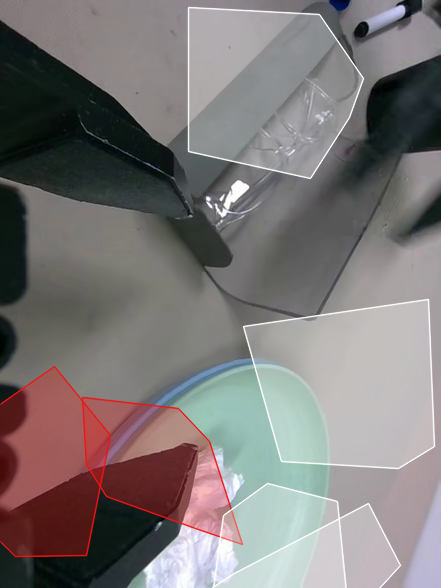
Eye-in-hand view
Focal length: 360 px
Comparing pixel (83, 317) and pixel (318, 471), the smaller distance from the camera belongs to pixel (83, 317).
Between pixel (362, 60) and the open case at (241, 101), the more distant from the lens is pixel (362, 60).
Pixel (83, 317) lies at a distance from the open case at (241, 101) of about 11.7cm.
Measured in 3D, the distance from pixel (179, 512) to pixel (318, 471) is 19.5cm.
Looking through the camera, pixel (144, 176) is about 7.1cm away.
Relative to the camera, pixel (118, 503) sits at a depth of 7.6cm.
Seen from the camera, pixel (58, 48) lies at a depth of 13.0cm.
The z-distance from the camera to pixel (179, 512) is 7.6cm.
